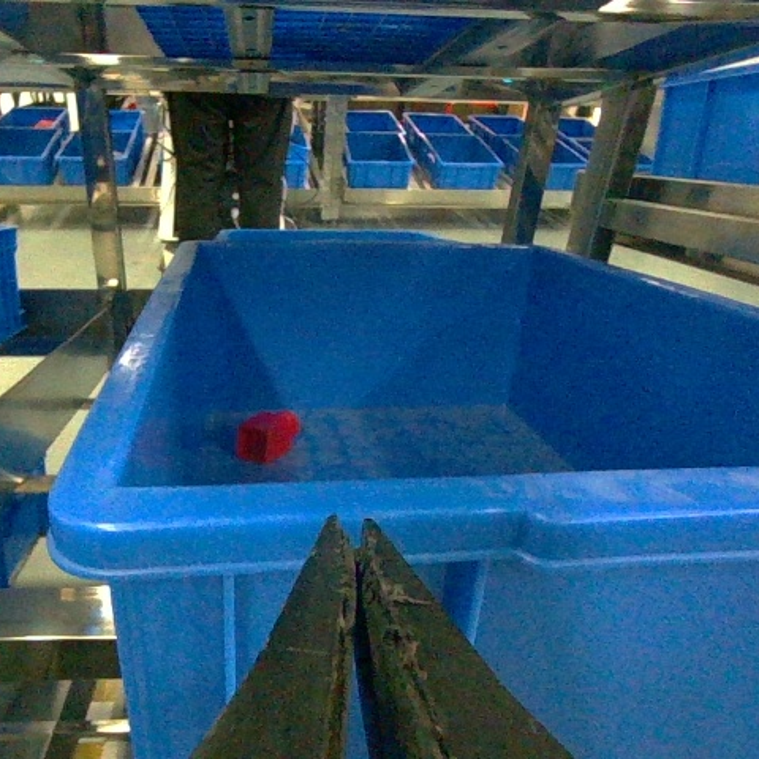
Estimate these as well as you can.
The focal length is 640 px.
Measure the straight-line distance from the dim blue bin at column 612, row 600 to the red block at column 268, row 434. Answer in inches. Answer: The distance is about 14.8 in.
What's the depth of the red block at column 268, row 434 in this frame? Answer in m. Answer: It's roughly 0.538 m from the lens.
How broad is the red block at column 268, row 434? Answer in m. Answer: Somewhere near 0.052 m.
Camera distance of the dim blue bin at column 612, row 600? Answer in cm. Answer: I'd say 17.9 cm.
